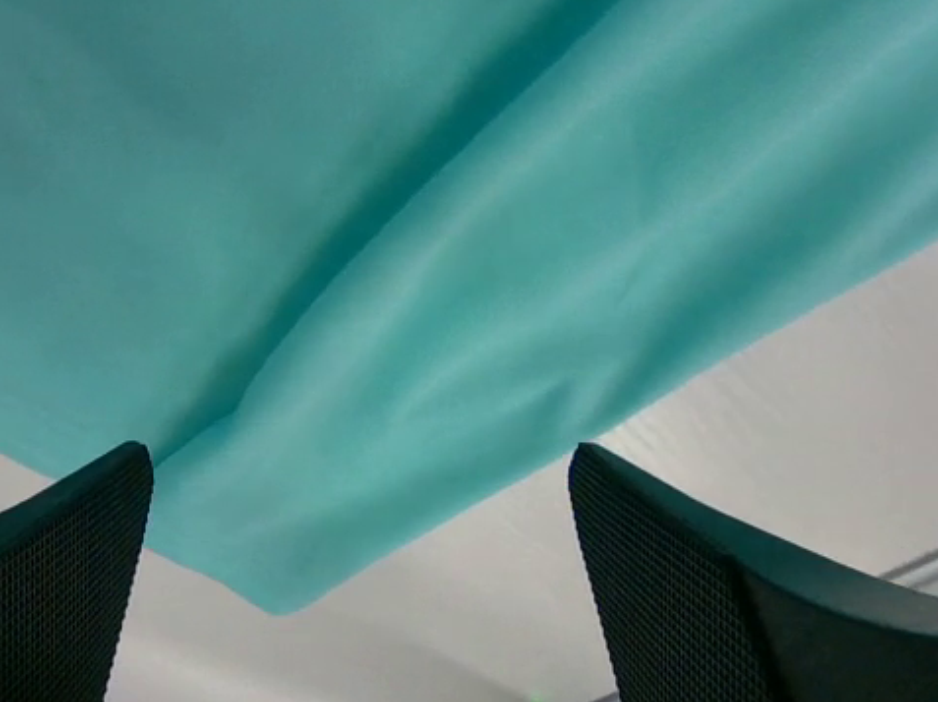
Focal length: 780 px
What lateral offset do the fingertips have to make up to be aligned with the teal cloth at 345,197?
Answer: Left by 0.4 cm.
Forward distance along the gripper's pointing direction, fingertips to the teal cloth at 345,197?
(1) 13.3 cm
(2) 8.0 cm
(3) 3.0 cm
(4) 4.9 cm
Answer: 2
